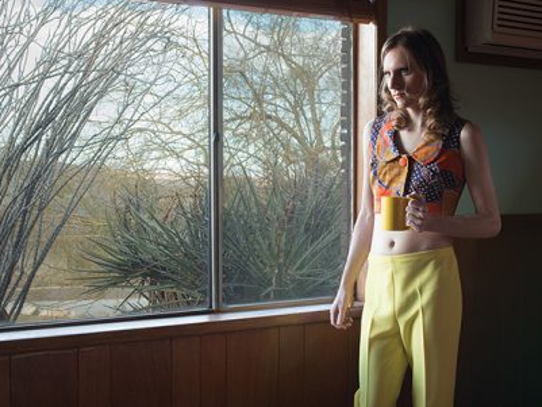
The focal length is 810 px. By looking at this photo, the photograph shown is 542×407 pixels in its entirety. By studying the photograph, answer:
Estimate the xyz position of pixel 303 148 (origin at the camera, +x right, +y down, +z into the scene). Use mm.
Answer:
(112, -190, 2789)

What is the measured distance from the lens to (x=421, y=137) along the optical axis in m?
2.40

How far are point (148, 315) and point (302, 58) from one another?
0.99 metres

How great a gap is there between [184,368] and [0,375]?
53cm

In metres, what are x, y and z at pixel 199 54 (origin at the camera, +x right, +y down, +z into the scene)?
(-0.23, -0.47, 2.60)

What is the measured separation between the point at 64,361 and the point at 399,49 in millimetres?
1309

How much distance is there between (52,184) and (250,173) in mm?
639

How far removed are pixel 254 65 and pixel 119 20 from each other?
0.46 meters

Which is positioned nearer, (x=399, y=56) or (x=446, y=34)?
(x=399, y=56)

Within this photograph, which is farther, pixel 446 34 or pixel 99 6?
pixel 446 34

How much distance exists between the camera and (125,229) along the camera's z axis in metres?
2.54

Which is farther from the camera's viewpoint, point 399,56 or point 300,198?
point 300,198

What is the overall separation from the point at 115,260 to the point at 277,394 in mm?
678

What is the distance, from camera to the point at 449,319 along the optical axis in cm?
233

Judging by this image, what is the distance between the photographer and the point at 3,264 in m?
2.38

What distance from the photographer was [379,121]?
8.26ft

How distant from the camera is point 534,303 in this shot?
126 inches

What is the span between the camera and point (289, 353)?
8.72 feet

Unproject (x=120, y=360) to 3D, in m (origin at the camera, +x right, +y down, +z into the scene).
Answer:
(-0.43, 0.46, 2.39)

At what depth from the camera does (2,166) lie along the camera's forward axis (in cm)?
236

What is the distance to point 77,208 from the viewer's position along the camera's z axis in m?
2.46
